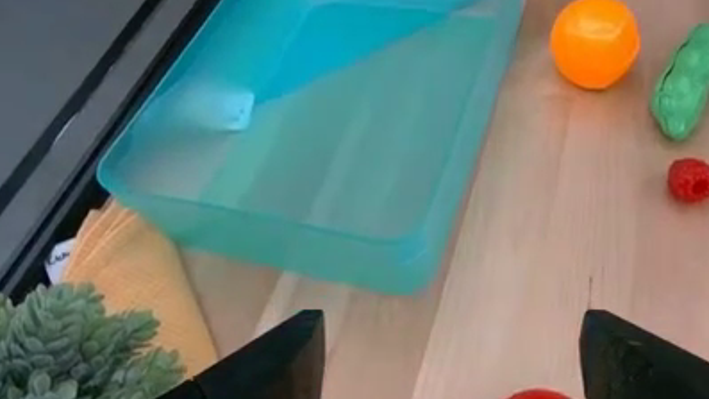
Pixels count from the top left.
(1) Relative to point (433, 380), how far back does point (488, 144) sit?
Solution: About 0.082 m
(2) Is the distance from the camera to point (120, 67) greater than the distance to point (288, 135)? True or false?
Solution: True
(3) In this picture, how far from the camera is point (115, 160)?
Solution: About 0.331 m
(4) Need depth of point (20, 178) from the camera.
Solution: About 1.775 m
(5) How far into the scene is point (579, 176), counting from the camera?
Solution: About 0.330 m
